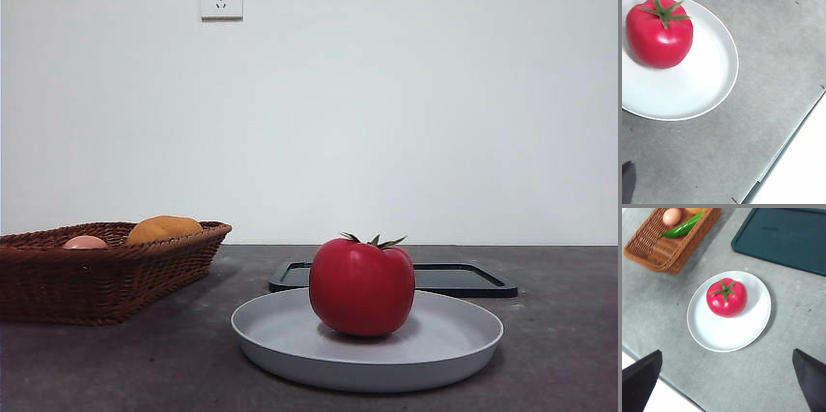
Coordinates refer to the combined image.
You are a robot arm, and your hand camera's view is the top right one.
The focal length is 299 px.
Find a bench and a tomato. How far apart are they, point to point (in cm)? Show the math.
Bench: pixel (782, 36), depth ≈ 47.7 cm
Tomato: pixel (660, 33), depth ≈ 32.8 cm
Gap in the image plane ≈ 16.0 cm
Depth gap = 47.7 - 32.8 = 14.9 cm
Total distance = sqrt(gap in the image plane^2 + depth gap^2) = sqrt(16.0^2 + 14.9^2) = 21.9 cm
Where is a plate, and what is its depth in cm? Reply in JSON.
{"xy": [684, 92], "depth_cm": 37.6}
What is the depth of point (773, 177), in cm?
37.3
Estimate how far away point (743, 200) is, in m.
0.352
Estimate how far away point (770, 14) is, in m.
0.489
